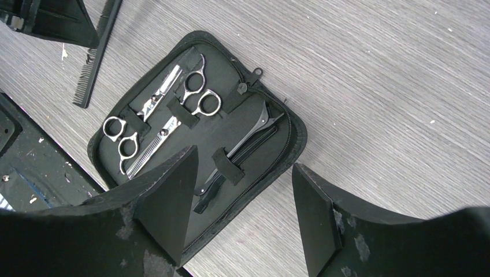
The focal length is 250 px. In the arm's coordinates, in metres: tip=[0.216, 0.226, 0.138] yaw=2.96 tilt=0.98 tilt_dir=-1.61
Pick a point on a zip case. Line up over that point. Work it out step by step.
Zip case: pixel (245, 158)
Where the gripper would land: (264, 164)
Offset right in the image ≈ -0.020 m
Offset up in the image ≈ 0.007 m
Image right, in the arm's axes = (cos(yaw), sin(yaw)) = (cos(2.96), sin(2.96)) = (-0.984, 0.181)
Image up, in the arm's axes = (-sin(yaw), cos(yaw)) = (-0.181, -0.984)
Move = offset right * image right + offset up * image up = -0.020 * (-0.984, 0.181) + 0.007 * (-0.181, -0.984) = (0.018, -0.011) m
Goal = tip + move = (0.216, 0.226) + (0.018, -0.011) = (0.234, 0.215) m
Length of the move = sqrt(0.018^2 + (-0.011)^2) = 0.021 m
Lined up before the move (within 0.02 m)? 0.021 >= 0.02, so no
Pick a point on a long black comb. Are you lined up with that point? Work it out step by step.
Long black comb: pixel (91, 67)
Where the gripper would land: (264, 164)
Offset right in the image ≈ -0.230 m
Offset up in the image ≈ 0.123 m
Image right, in the arm's axes = (cos(yaw), sin(yaw)) = (cos(2.96), sin(2.96)) = (-0.984, 0.181)
Image up, in the arm's axes = (-sin(yaw), cos(yaw)) = (-0.181, -0.984)
Move = offset right * image right + offset up * image up = -0.230 * (-0.984, 0.181) + 0.123 * (-0.181, -0.984) = (0.204, -0.163) m
Goal = tip + move = (0.216, 0.226) + (0.204, -0.163) = (0.420, 0.063) m
Length of the move = sqrt(0.204^2 + (-0.163)^2) = 0.261 m
Lined up (within 0.02 m)? 0.261 >= 0.02, so no
